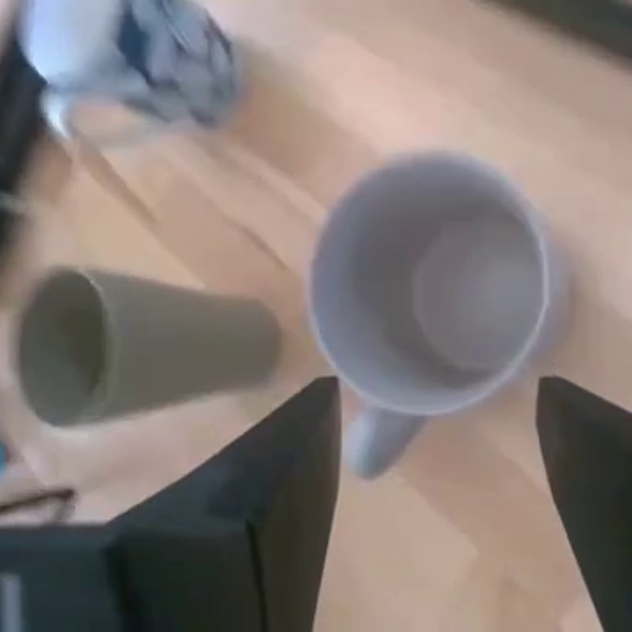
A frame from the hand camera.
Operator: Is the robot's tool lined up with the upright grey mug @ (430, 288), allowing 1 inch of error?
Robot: Nope
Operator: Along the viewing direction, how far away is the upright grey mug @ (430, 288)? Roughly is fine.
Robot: 13 inches
